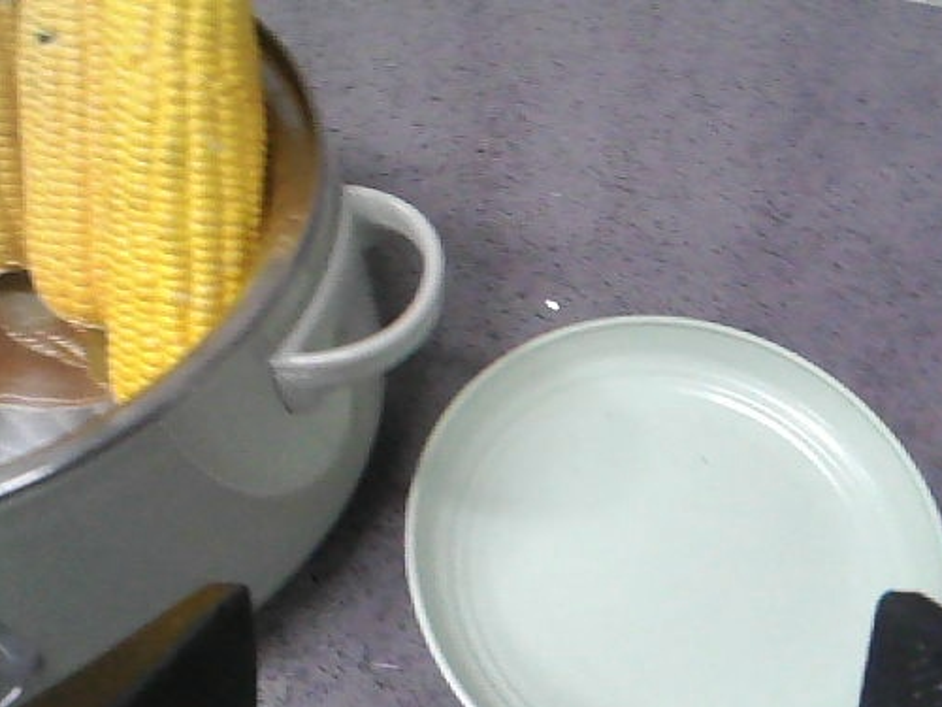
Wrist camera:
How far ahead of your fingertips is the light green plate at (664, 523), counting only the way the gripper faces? Approximately 22.0cm.
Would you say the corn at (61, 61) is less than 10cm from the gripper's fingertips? No.
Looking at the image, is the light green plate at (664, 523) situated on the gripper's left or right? Right.
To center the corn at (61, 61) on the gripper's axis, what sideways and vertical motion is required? 15.2cm left and 7.1cm up.
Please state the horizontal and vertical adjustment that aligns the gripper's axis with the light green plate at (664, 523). 3.8cm right and 9.5cm down.
